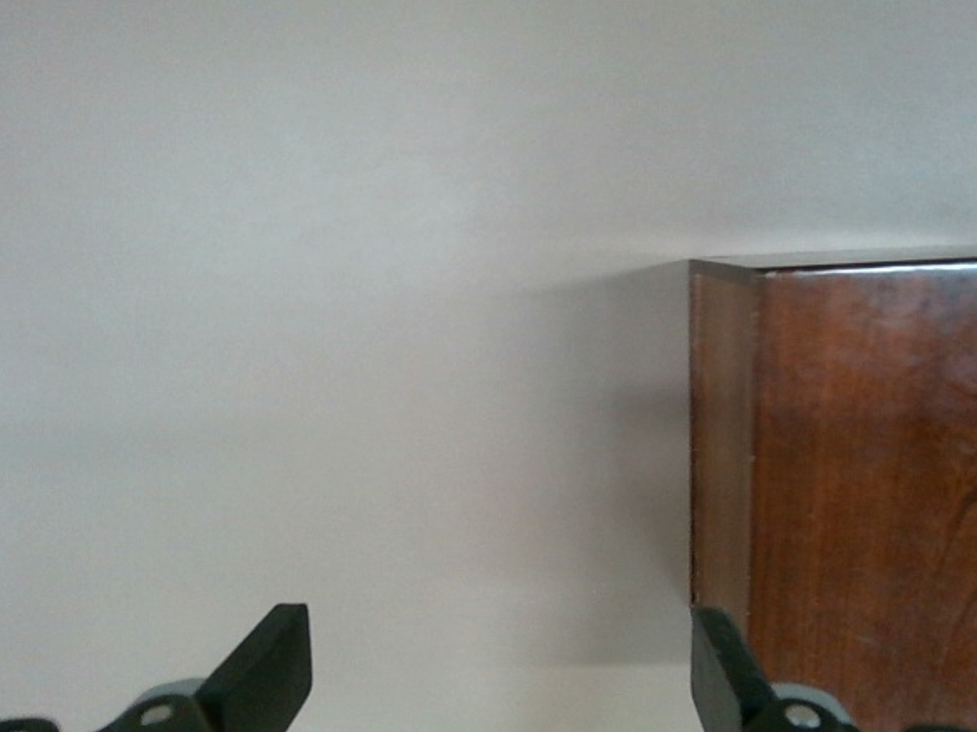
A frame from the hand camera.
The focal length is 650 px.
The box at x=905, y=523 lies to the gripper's right.
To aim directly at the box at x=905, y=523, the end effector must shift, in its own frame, down.
